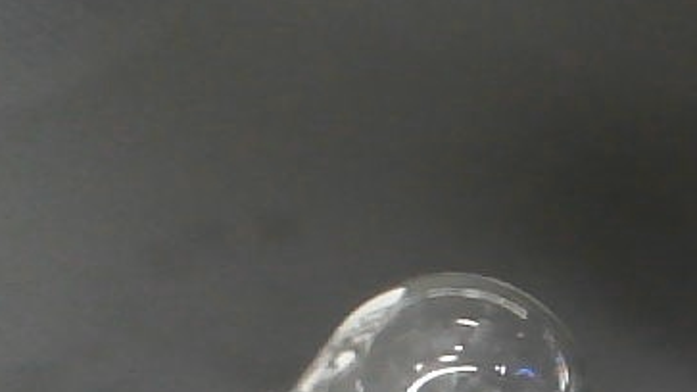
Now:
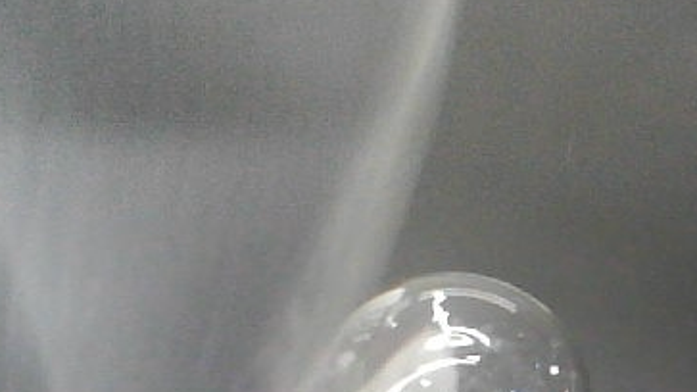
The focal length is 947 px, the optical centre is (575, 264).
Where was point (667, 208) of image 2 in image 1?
[477, 75]
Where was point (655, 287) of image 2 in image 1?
[462, 158]
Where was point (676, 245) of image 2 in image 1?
[485, 113]
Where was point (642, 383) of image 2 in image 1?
[444, 257]
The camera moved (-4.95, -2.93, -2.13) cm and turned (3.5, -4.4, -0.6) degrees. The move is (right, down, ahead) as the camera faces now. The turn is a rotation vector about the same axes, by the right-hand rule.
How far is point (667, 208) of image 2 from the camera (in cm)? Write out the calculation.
In image 1: (477, 75)
Lens distortion: small
With the camera's turn undone = (477, 75) rotated by (-3.5, 4.4, 0.6) degrees = (552, 135)
Disparity in x = 552 - 667 = -115 px
Pixels from centre = 552 - 575 = -23 px
Depth = (focal length × move right - pixels from centre × move ahead) / disparity = (947 × (-4.95) - (-23) × (-2.13)) / (-115) = (-4687.65 - 48.99) / (-115) = -4736.64 / (-115) = 41.2 cm
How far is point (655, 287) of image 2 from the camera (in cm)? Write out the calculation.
In image 1: (462, 158)
Lens distortion: small
With the camera's turn undone = (462, 158) rotated by (-3.5, 4.4, 0.6) degrees = (536, 216)
Disparity in x = 536 - 655 = -119 px
Pixels from centre = 536 - 575 = -39 px
Depth = (focal length × move right - pixels from centre × move ahead) / disparity = (947 × (-4.95) - (-39) × (-2.13)) / (-119) = (-4687.65 - 83.07) / (-119) = -4770.72 / (-119) = 40.1 cm
